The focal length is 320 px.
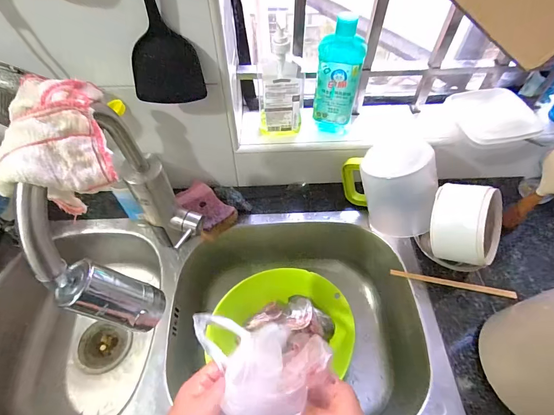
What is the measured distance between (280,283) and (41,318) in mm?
476

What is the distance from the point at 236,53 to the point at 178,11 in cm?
16.2

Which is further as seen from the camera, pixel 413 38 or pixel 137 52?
pixel 413 38

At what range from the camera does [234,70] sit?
0.56m

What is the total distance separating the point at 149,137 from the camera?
567mm

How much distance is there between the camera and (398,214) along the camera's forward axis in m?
0.59

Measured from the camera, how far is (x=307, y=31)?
62.4 cm

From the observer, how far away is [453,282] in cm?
55.0

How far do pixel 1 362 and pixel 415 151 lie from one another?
80.0 cm

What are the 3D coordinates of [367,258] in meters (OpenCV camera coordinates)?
(0.183, 0.102, 0.647)

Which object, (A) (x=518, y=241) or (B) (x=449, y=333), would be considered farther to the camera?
(A) (x=518, y=241)

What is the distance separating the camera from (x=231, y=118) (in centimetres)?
54.7

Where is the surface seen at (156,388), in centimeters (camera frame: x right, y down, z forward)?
(-18.0, 27.0, 47.8)

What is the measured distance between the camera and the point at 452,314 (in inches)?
20.64

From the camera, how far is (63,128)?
0.816 feet

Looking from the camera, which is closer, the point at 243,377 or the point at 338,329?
the point at 243,377

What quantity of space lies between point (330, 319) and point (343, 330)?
1.21 inches

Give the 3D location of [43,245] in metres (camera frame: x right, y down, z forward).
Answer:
(-0.188, 0.031, 0.258)

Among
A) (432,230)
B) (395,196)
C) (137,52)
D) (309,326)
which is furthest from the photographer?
(309,326)

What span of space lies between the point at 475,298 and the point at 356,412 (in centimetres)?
32.0

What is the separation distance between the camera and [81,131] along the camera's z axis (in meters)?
0.25

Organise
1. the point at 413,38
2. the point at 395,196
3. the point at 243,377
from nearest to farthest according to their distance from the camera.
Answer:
the point at 243,377
the point at 395,196
the point at 413,38

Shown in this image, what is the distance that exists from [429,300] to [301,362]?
1.011 ft
